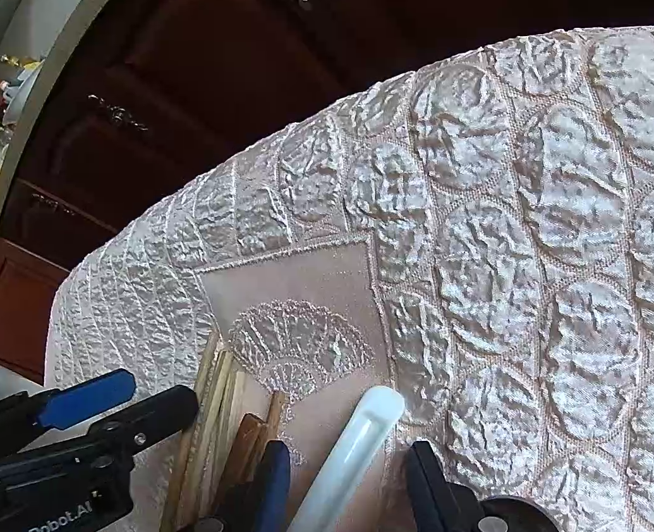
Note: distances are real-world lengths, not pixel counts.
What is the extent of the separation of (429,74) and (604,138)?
0.057 m

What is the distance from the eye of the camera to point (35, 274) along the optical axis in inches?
41.66

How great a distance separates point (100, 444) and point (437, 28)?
612mm

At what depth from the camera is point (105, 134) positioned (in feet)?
2.258

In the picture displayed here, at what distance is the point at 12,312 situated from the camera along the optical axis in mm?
963

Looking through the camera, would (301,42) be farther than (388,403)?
Yes

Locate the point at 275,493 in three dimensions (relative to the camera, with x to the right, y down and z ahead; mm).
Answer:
(-14, 57, 87)

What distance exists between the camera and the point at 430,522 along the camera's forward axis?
0.070 m

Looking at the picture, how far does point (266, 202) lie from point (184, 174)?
2.410 ft

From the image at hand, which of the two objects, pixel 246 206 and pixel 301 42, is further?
pixel 301 42

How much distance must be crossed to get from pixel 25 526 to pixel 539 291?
15.5 cm

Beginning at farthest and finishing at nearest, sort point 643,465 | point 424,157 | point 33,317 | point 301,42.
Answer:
1. point 33,317
2. point 301,42
3. point 424,157
4. point 643,465

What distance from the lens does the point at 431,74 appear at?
4.42 inches

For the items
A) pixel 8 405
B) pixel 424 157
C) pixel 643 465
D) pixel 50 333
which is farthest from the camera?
pixel 50 333

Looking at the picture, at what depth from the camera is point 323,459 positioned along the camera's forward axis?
126 millimetres

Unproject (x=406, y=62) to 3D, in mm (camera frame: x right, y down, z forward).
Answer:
(118, -328, 551)

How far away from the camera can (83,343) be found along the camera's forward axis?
29.2 centimetres

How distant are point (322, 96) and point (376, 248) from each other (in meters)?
0.583

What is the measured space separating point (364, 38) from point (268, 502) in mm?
607

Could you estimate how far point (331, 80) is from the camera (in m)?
0.598

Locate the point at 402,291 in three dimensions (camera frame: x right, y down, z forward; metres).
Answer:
(0.023, 0.008, 0.119)

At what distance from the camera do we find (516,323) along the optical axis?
0.322 feet

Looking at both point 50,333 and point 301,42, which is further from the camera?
point 301,42
